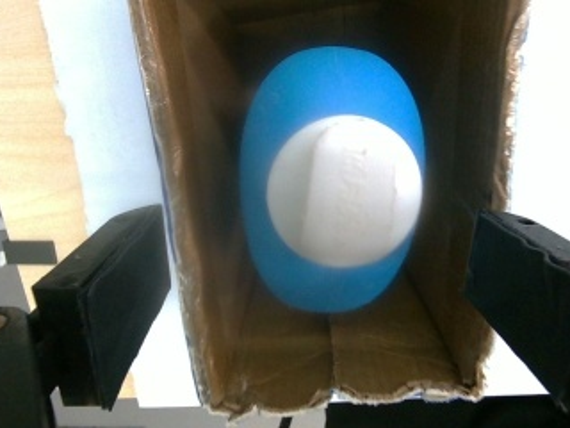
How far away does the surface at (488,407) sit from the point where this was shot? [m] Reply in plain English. Approximately 0.460m.
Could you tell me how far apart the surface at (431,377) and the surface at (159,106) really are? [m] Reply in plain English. It comes to 0.124m.
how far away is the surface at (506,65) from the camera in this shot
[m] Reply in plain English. Somewhere near 0.101m.
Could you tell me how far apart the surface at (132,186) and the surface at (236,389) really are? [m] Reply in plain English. Straight line: 0.198m.
